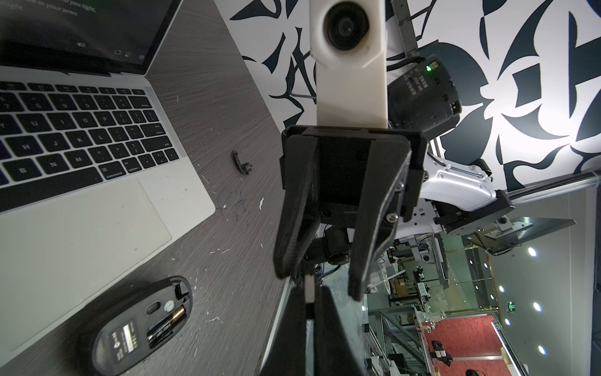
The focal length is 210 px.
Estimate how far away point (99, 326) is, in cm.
17.7
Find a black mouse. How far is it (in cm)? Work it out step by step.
Pixel: (143, 322)
Endpoints: (121, 301), (154, 352)
Size in pixels = √((154 - 121)² + (352 - 301)²) = 61 px
True size ≈ 5.7 cm
Depth = focal length × true size / size in pixels = 210 × 5.7 / 61 = 19.6 cm
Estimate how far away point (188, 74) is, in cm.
40.2
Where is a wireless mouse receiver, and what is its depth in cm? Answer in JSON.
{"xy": [309, 287], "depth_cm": 9.0}
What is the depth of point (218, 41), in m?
0.530
